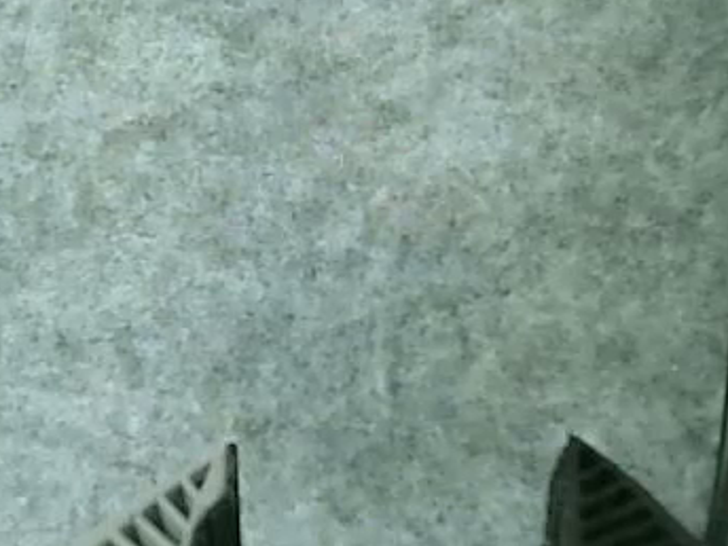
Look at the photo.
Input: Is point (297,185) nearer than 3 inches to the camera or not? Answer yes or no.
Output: no
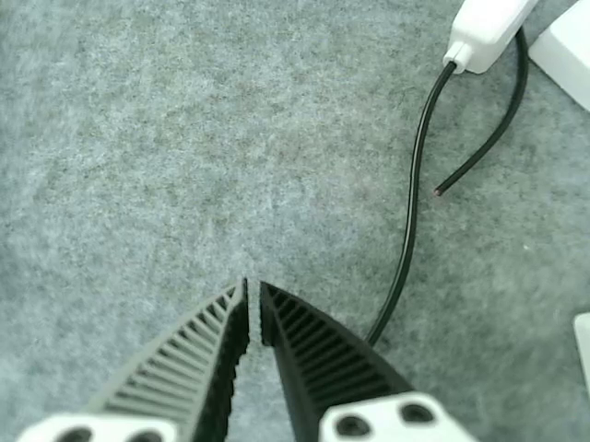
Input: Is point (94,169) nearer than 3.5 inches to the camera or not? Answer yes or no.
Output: no
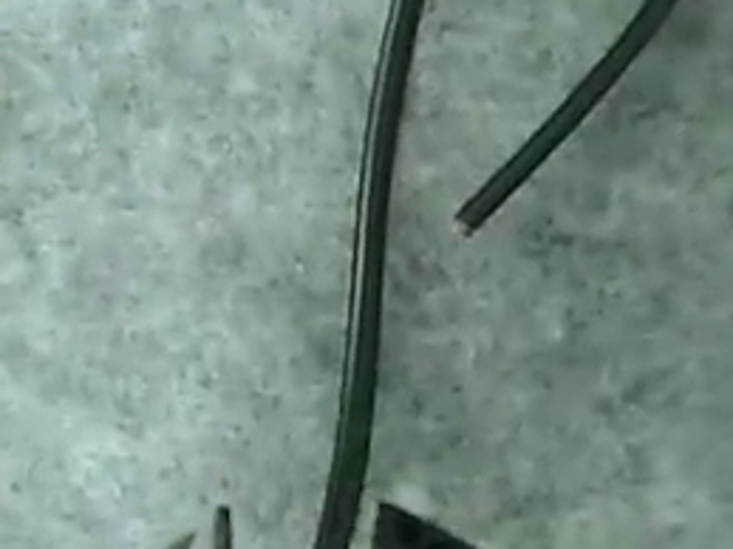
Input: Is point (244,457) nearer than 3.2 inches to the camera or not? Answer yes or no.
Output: no
